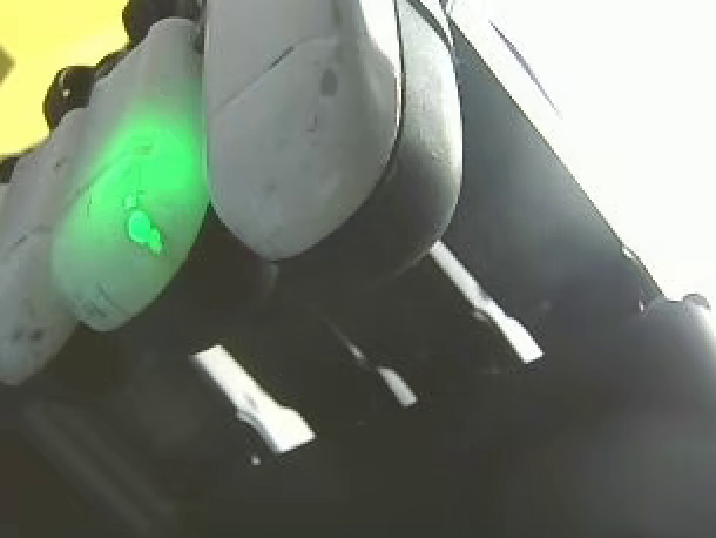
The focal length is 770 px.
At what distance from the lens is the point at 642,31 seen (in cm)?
60.0

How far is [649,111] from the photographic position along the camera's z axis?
0.622 m

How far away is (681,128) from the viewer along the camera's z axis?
2.042 ft

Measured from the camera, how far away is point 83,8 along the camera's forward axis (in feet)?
1.350
